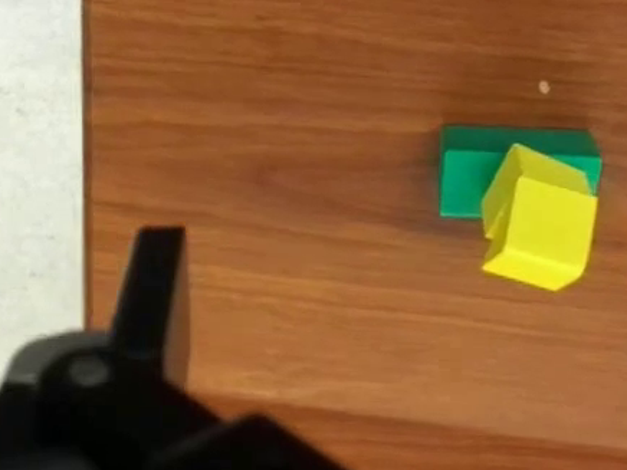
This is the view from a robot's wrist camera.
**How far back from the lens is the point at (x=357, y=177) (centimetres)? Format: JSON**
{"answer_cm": 45.6}

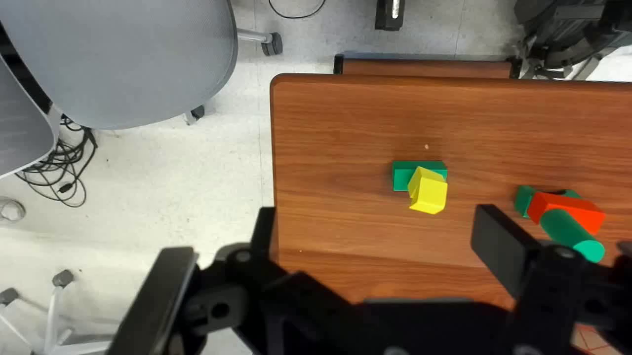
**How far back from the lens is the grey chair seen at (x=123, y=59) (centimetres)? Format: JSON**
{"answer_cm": 72.9}

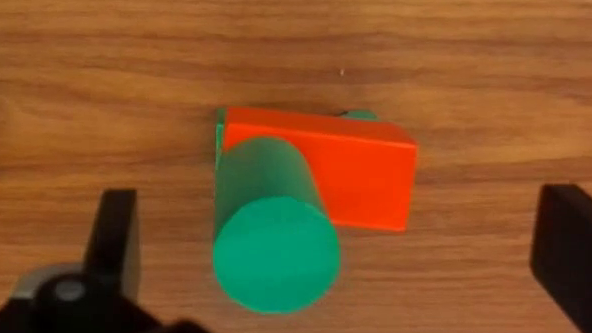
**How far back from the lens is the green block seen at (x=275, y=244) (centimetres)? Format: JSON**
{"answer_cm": 17.8}

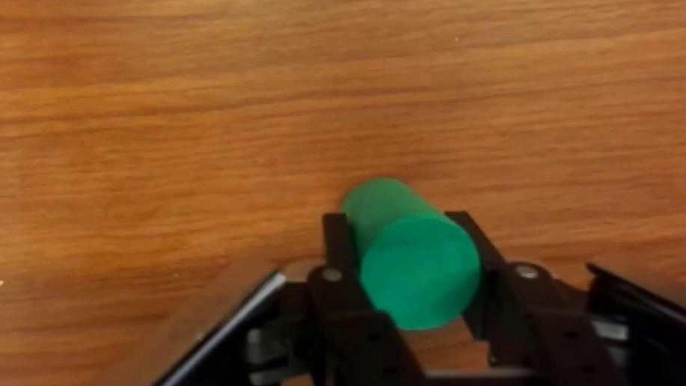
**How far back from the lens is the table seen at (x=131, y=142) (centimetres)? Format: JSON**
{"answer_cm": 20.0}

